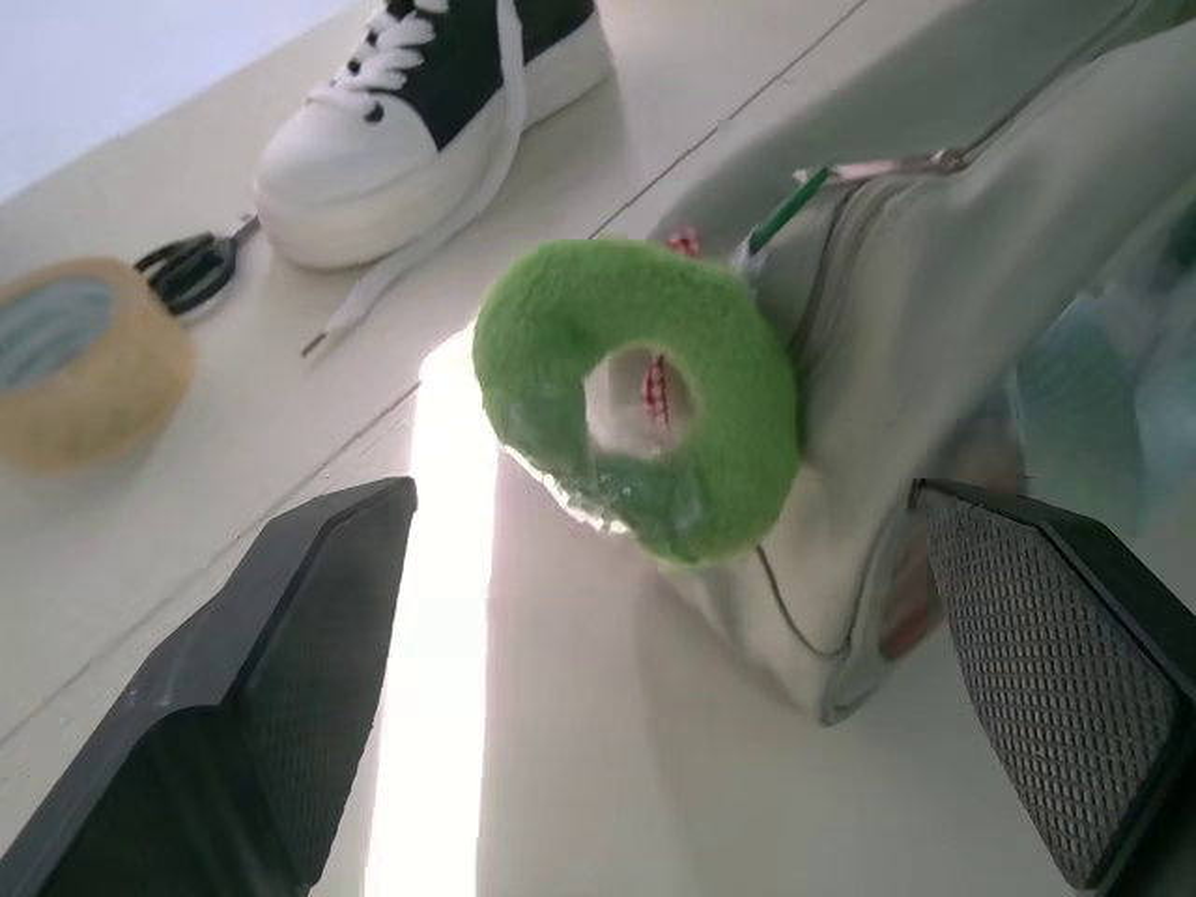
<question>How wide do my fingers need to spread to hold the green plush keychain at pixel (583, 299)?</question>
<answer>about 6.8cm</answer>
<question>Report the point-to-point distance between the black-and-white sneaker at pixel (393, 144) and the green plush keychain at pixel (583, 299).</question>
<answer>about 28.3cm</answer>
